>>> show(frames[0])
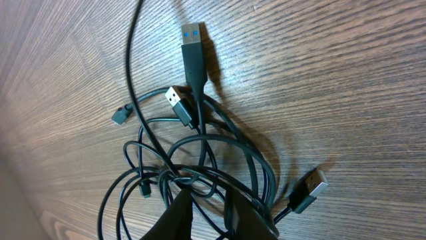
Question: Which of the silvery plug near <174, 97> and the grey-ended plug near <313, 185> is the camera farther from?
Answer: the silvery plug

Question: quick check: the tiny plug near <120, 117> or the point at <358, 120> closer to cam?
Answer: the point at <358, 120>

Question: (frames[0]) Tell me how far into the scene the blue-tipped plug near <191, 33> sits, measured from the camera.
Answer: 5.5 inches

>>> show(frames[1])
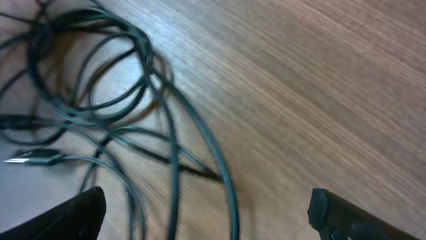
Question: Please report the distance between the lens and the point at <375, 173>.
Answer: 5.6 inches

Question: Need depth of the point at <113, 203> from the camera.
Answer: 6.2 inches

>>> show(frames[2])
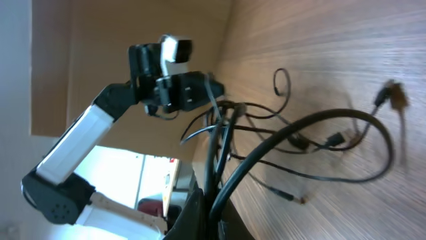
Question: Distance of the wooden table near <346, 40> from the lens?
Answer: 11.7 inches

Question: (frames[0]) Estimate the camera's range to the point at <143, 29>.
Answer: 6.6 inches

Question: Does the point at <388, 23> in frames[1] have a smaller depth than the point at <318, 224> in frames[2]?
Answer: yes

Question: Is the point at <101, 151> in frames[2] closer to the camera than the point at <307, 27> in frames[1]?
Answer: no

